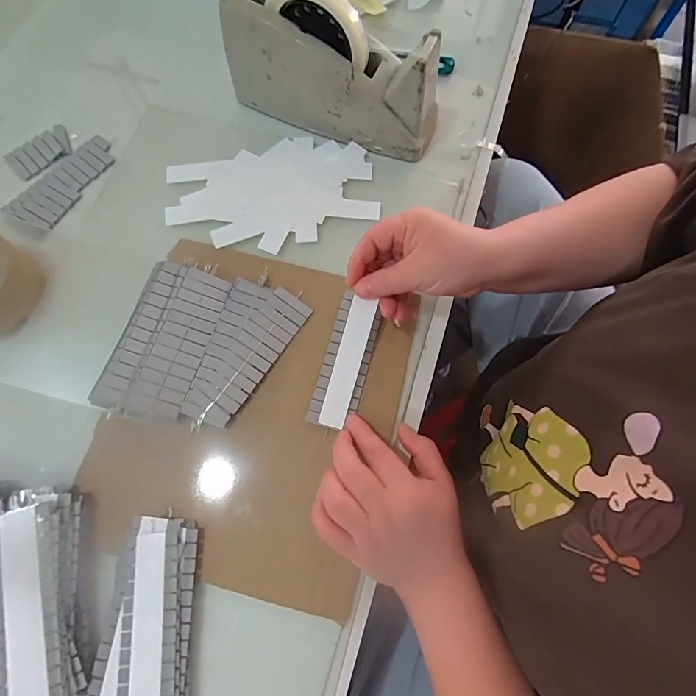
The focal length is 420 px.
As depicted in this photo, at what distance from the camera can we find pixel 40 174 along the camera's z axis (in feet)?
1.43

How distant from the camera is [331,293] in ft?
1.28

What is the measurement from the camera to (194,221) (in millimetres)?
415

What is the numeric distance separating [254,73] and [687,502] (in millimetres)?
485

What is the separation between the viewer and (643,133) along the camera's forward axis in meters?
0.90

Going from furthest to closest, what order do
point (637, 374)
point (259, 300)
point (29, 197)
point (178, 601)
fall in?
1. point (29, 197)
2. point (259, 300)
3. point (178, 601)
4. point (637, 374)

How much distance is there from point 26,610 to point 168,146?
16.51 inches

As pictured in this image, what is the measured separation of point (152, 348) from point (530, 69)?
0.91 metres

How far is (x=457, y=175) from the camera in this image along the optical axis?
1.436ft

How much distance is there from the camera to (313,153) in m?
0.44

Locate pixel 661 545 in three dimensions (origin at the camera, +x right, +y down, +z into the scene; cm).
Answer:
(15.3, 9.6, 20.3)

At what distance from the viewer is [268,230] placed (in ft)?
1.35

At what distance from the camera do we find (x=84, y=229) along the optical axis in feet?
1.31

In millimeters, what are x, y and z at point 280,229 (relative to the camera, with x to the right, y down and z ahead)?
(-66, -116, 410)

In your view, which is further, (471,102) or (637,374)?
(471,102)

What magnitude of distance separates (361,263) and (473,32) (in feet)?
1.19

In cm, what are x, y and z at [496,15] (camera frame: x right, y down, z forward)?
(17.7, -39.8, 48.9)

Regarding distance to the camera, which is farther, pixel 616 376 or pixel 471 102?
pixel 471 102

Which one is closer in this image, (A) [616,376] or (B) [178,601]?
(A) [616,376]

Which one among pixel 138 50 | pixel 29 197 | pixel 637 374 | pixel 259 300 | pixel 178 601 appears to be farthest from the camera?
pixel 138 50

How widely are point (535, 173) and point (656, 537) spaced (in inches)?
19.51

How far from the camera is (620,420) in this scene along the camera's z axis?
0.802ft

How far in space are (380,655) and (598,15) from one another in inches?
75.24
